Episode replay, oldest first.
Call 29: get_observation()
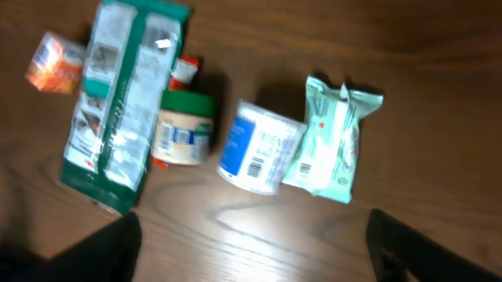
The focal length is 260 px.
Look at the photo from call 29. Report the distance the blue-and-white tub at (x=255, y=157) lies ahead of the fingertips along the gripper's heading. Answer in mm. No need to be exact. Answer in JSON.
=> {"estimate_mm": 151}
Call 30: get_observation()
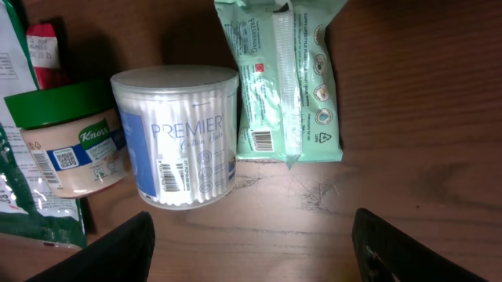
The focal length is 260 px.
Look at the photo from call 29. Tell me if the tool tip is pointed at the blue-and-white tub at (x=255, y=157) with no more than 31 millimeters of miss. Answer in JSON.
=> {"estimate": false}
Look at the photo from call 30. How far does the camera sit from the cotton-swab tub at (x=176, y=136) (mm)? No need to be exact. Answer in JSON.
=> {"estimate_mm": 146}
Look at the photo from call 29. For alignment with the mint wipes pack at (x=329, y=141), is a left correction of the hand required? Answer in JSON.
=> {"estimate": false}
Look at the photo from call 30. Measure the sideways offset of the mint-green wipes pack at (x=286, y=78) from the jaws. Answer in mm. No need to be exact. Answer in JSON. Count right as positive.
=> {"right_mm": 24}
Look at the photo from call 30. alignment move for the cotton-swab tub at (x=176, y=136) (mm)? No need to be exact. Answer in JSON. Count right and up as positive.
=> {"right_mm": -41, "up_mm": 12}
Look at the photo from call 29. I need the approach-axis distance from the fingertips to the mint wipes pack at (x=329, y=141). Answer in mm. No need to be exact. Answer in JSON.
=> {"estimate_mm": 180}
